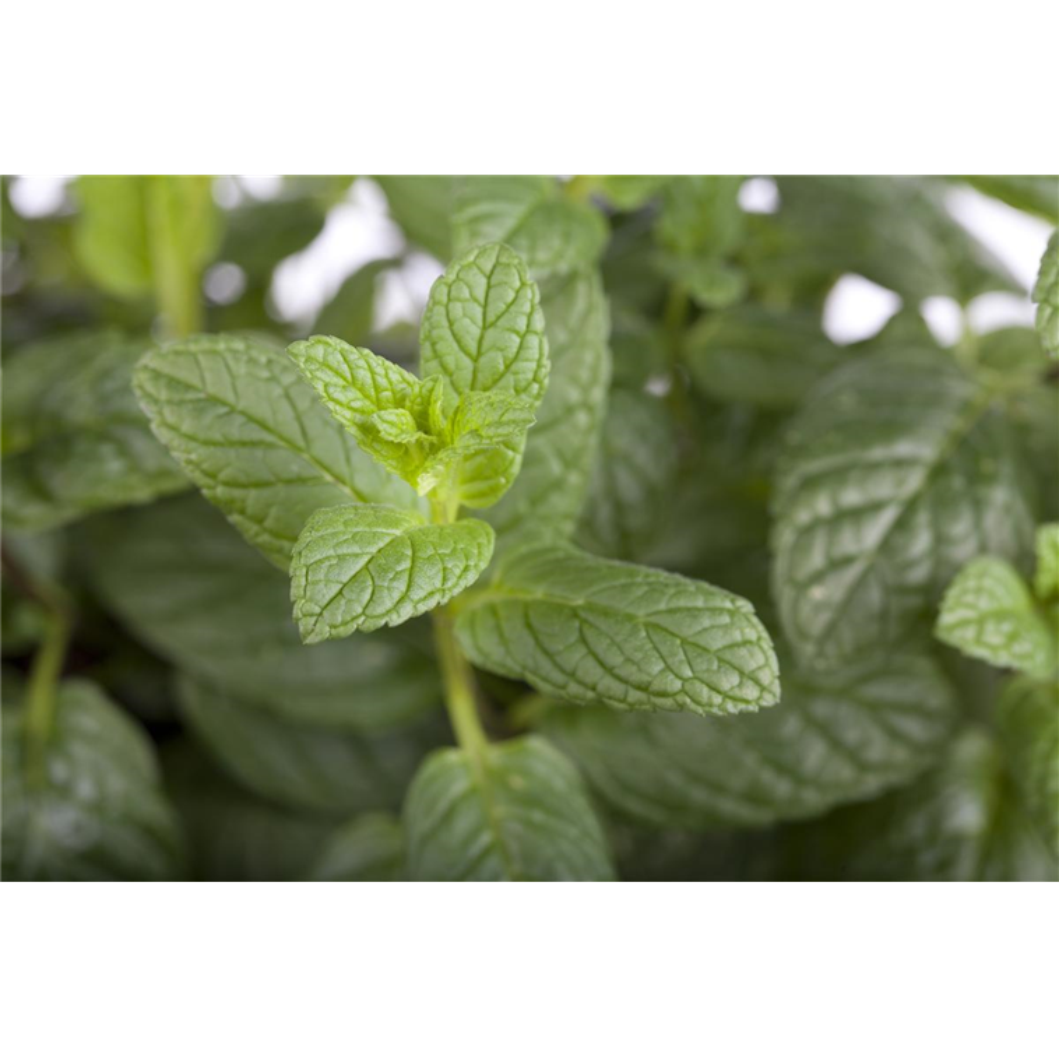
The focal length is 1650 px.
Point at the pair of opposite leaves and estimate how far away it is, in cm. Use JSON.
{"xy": [461, 464], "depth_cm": 19.9}
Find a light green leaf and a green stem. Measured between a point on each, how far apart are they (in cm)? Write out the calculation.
Light green leaf: at (767, 748), depth ≈ 23.2 cm
Green stem: at (456, 667), depth ≈ 22.1 cm
Offset in the image plane ≈ 4.5 cm
Depth offset = 23.2 − 22.1 = 1.1 cm
Straight-line distance = √(offset in the image plane² + depth offset²) = √(4.5² + 1.1²) = 4.6 cm
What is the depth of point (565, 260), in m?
0.219
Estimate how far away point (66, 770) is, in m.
0.241
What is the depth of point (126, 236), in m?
0.275
